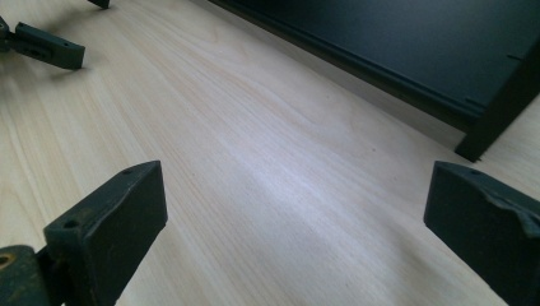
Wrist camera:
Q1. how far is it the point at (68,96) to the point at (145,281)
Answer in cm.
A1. about 14.8 centimeters

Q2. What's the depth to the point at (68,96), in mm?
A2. about 192 millimeters

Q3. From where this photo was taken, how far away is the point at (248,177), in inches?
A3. about 5.4 inches

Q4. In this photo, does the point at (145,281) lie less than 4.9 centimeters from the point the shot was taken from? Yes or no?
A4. no

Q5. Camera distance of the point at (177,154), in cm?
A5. about 15.0 centimeters

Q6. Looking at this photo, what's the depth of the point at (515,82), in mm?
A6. about 92 millimeters

